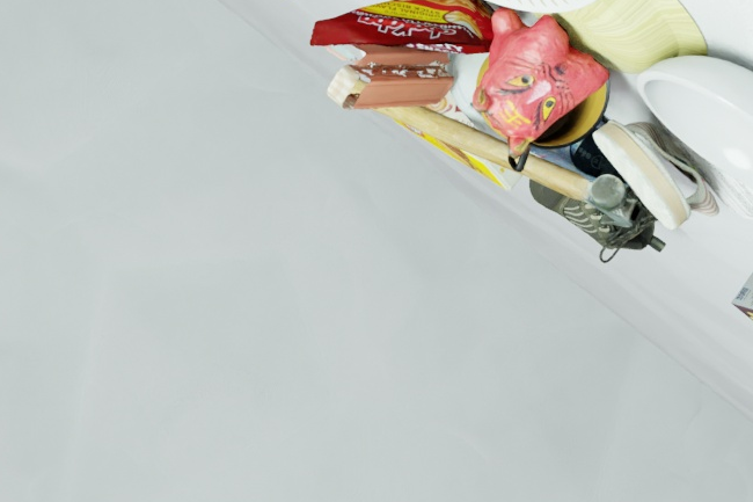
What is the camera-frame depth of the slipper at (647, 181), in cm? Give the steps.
Opposite edges: (605, 122), (688, 218)
True size across the line of sight ≈ 11.0 cm
Apparent size = sqrt((688 - 605)^2 + (218 - 122)^2) = 127 px
Focal length ≈ 1060 px
Depth = focal length * true size / apparent size = 1060 * 11.0 / 127 = 91.8 cm
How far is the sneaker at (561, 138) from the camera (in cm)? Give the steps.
Opposite edges: (450, 66), (609, 103)
True size across the line of sight ≈ 16.3 cm
Apparent size = sqrt((609 - 450)^2 + (103 - 66)^2) = 163 px
Depth = focal length * true size / apparent size = 1060 * 16.3 / 163 = 106.0 cm
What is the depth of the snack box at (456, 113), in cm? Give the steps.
Opposite edges: (407, 128), (509, 190)
True size across the line of sight ≈ 13.6 cm
Apparent size = sqrt((509 - 407)^2 + (190 - 128)^2) = 119 px
Depth = focal length * true size / apparent size = 1060 * 13.6 / 119 = 121.1 cm
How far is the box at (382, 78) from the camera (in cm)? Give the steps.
Opposite edges: (333, 78), (454, 77)
True size across the line of sight ≈ 10.8 cm
Apparent size = sqrt((454 - 333)^2 + (78 - 77)^2) = 121 px
Depth = focal length * true size / apparent size = 1060 * 10.8 / 121 = 94.6 cm
